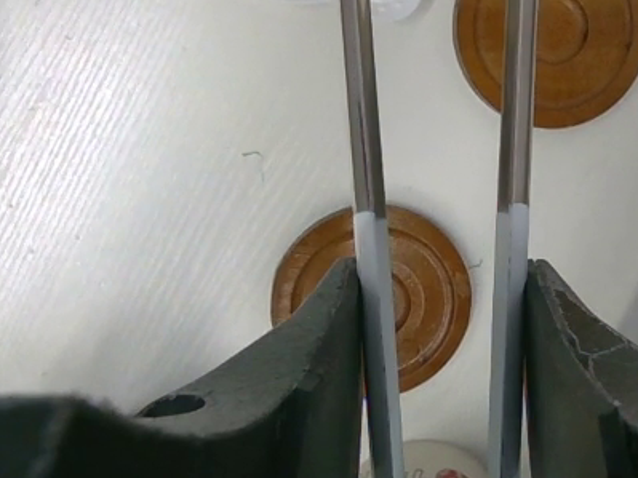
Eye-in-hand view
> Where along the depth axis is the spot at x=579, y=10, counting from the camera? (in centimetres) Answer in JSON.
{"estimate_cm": 34.8}
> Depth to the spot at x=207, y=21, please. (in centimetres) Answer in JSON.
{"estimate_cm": 35.6}
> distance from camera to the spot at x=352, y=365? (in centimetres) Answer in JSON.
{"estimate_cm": 11.3}
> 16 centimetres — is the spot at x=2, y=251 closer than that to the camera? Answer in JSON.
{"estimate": false}
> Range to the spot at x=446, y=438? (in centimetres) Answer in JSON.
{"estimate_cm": 41.5}
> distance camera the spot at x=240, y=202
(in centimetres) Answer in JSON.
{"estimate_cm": 37.9}
